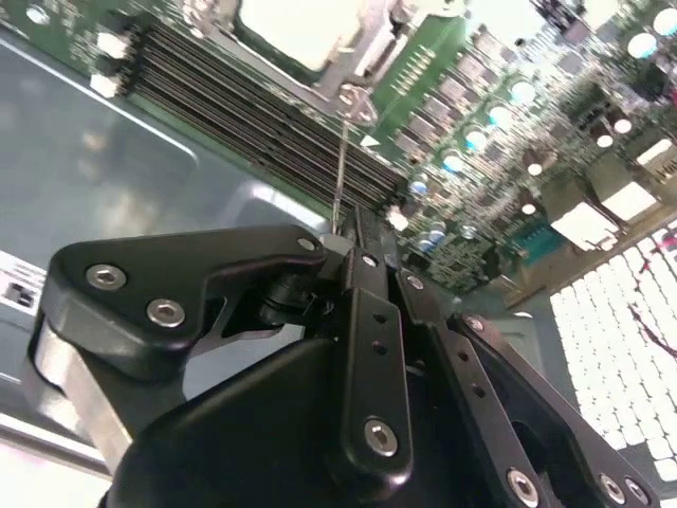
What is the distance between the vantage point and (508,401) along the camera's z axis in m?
0.100

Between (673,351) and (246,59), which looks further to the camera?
(246,59)

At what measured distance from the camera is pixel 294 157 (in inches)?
8.44

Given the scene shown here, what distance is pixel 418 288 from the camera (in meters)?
0.122

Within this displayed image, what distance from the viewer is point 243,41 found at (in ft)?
0.579

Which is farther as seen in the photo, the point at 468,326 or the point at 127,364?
the point at 468,326

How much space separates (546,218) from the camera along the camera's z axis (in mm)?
213

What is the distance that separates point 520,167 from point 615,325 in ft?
0.266

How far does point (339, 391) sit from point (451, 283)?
0.660ft

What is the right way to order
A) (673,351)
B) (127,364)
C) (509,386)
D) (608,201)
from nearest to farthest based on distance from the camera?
(127,364) < (509,386) < (673,351) < (608,201)

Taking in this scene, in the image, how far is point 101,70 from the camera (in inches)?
7.17

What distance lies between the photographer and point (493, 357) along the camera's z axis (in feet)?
0.345

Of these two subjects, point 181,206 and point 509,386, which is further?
point 181,206

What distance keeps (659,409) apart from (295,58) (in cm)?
18.6

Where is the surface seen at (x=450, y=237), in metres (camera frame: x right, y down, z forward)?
(0.064, -0.008, 0.236)

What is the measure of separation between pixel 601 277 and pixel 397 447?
161 millimetres

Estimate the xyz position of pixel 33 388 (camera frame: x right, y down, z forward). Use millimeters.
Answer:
(-57, 26, 78)

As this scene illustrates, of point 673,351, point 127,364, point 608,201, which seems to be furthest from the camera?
point 608,201

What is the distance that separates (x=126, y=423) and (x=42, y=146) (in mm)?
158

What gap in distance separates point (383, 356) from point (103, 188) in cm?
15.1

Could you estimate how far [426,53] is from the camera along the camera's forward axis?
0.566ft

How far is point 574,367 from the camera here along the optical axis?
0.172 m

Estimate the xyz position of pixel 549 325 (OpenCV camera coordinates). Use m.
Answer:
(0.099, 0.034, 0.194)
